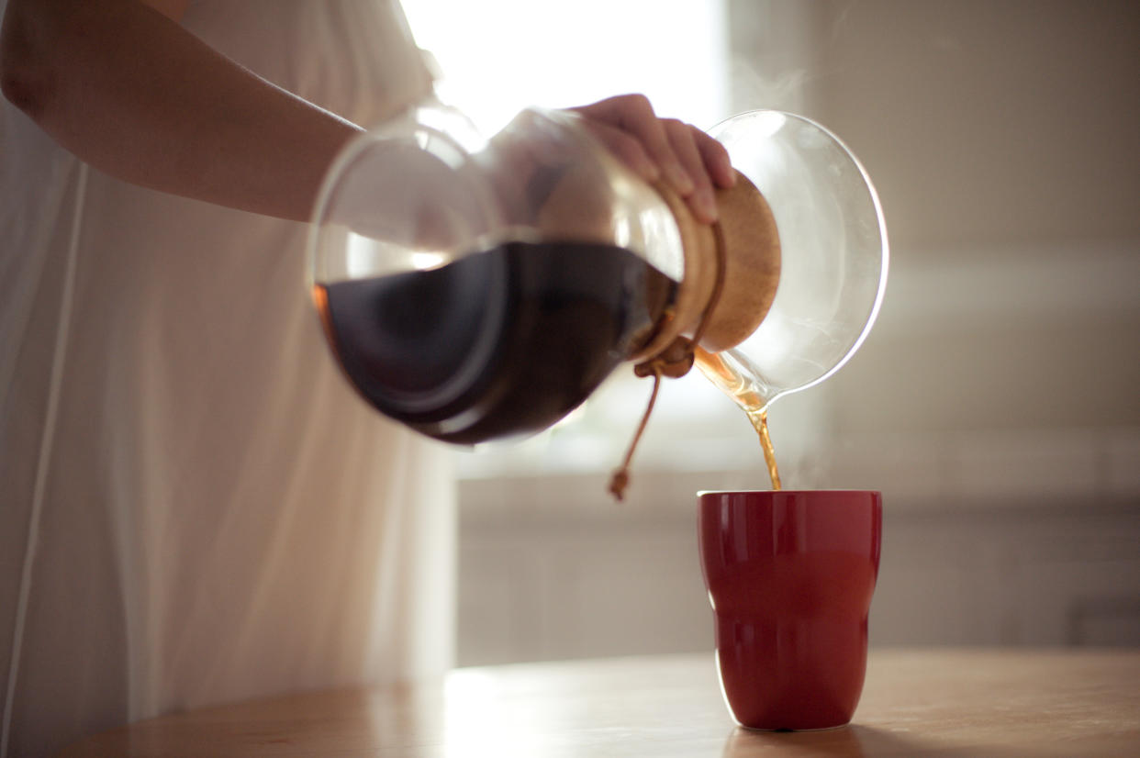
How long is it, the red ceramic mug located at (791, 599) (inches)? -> 4 inches
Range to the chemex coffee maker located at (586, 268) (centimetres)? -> 55 centimetres
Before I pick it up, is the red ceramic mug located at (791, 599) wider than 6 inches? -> nope
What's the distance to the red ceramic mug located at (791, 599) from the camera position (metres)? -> 0.68 metres
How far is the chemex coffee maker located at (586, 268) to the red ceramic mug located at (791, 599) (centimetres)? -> 21 centimetres
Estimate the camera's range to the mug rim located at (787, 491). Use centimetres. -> 68 centimetres
